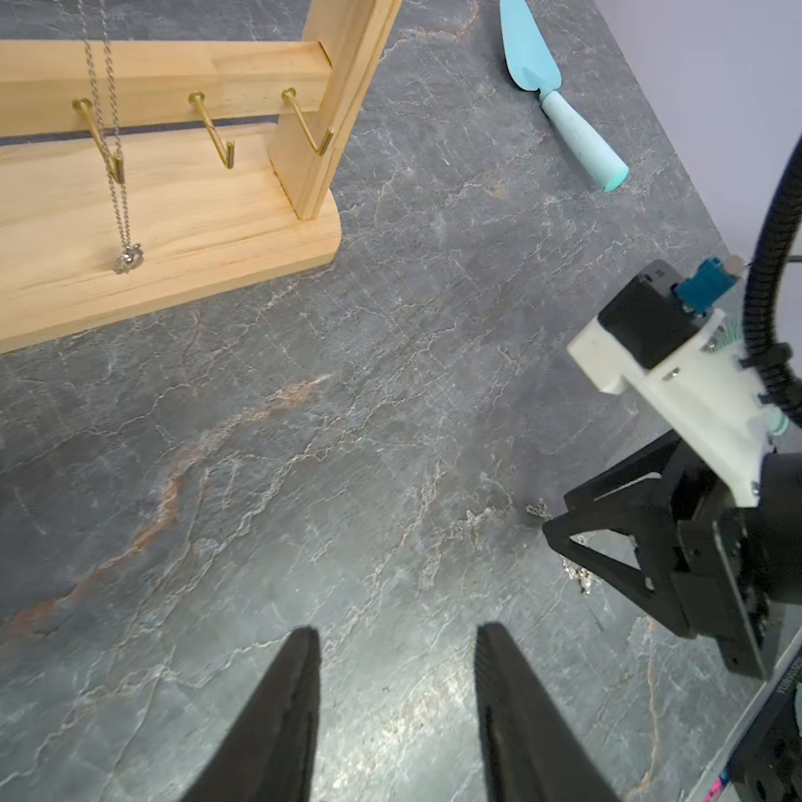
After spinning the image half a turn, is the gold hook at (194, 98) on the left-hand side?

no

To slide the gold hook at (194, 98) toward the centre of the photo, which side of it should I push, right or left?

left

